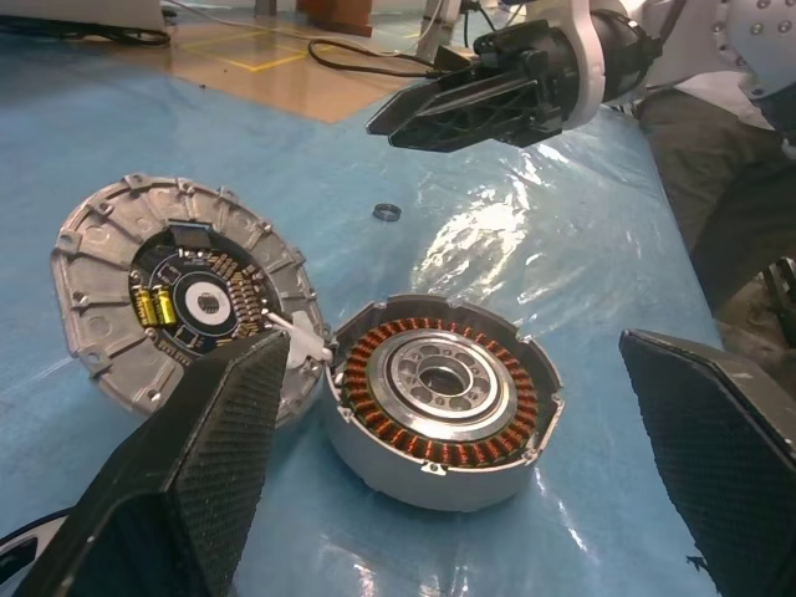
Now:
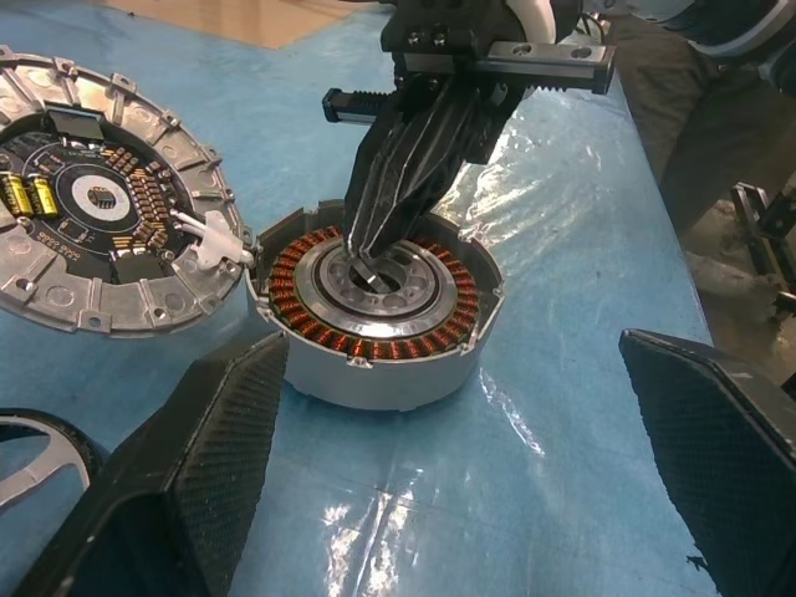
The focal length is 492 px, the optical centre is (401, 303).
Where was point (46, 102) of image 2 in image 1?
[169, 219]
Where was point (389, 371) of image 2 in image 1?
[459, 477]
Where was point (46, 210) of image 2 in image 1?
[167, 320]
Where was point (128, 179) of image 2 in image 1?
[229, 283]
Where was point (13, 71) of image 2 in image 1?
[146, 194]
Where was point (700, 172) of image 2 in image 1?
[731, 244]
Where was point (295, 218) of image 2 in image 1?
[366, 313]
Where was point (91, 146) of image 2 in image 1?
[200, 254]
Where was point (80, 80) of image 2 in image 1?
[195, 196]
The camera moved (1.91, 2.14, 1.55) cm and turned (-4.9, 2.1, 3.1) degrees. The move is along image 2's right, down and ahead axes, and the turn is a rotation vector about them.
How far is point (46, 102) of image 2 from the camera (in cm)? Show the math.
Match in image 1: (169, 219)
Lens distortion: too large to triangulate
Depth by eye ≈ 14.0 cm
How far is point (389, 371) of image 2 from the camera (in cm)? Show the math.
Match in image 1: (459, 477)
Lens distortion: small
With the camera's turn undone = (459, 477) rotated by (4.9, -2.1, -3.1) degrees = (447, 428)
Shift in x = 447 − 389 = 58 px
Pixels from centre = 447 − 401 = 46 px
Depth = (focal length × move right − pixels from centre × move ahead) / shift = (492 × 1.91 − 46 × 1.55) / 58 = (939.72 − 71.3) / 58 = 868.42 / 58 = 15.0 cm
